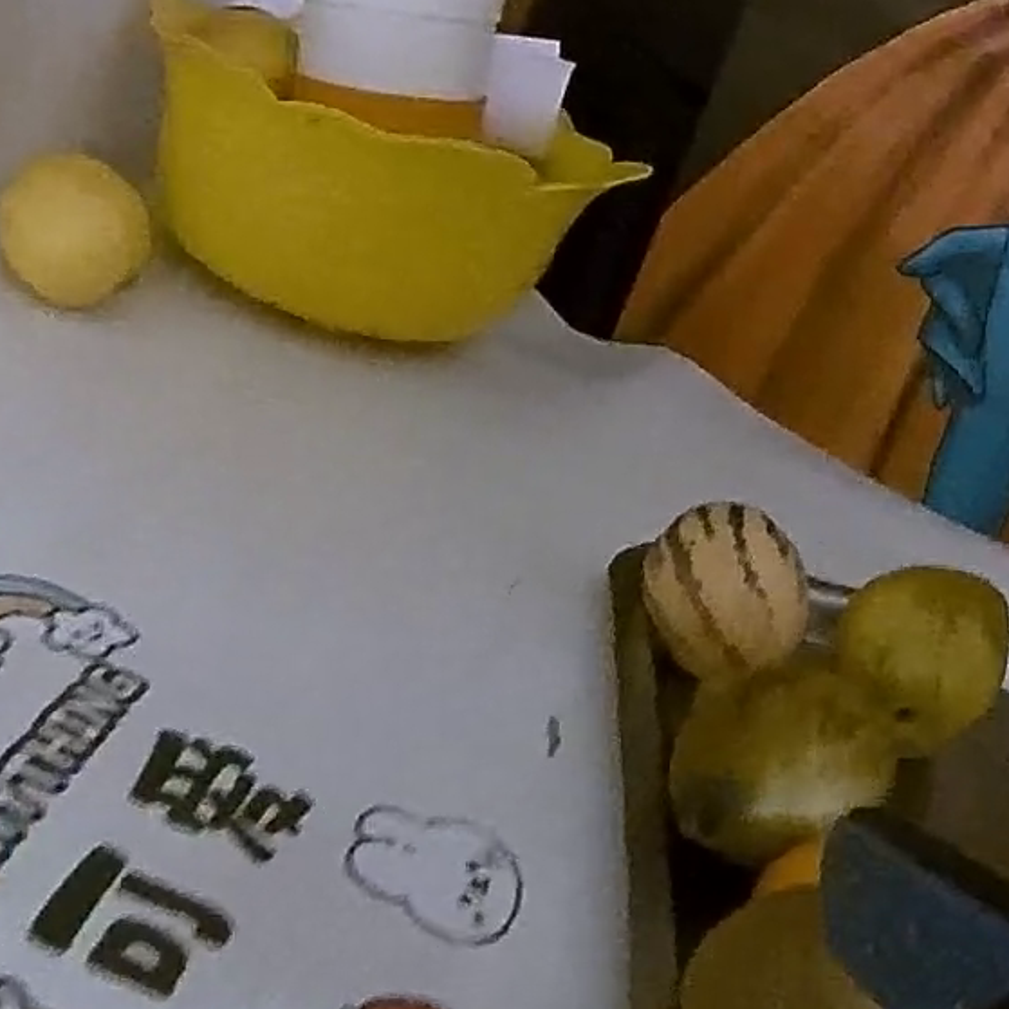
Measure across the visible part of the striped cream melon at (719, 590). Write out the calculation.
Physical span ~ 4.9 cm
Edge pixels: (647, 611), (805, 566)
Span in pixels = sqrt((805 - 647)**2 + (611 - 566)**2) = 164 px
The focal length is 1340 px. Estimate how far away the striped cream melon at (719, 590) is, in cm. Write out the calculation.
Depth = focal length * physical span / span in pixels = 1340 * 4.9 / 164 = 40.0 cm
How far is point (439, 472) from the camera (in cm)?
47.3
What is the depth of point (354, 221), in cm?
49.4
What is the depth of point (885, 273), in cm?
83.5
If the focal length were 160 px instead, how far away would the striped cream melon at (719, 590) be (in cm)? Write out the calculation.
Depth = focal length * physical span / span in pixels = 160 * 4.9 / 164 = 4.8 cm
